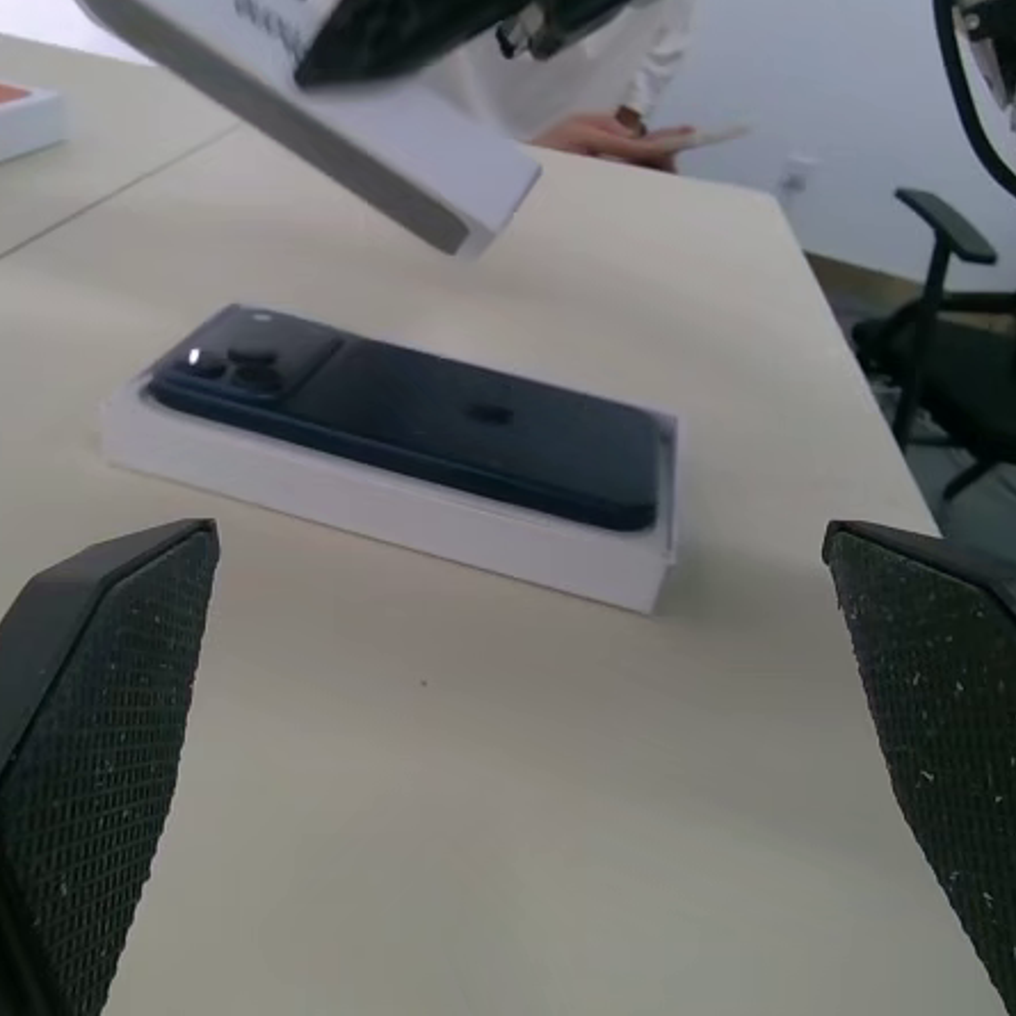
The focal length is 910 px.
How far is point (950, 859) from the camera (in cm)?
7.8
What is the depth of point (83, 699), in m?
0.067
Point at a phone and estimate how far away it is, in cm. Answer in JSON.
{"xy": [510, 439], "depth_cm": 27.8}
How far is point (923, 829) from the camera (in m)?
0.083
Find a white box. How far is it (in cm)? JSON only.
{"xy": [619, 569], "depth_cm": 25.4}
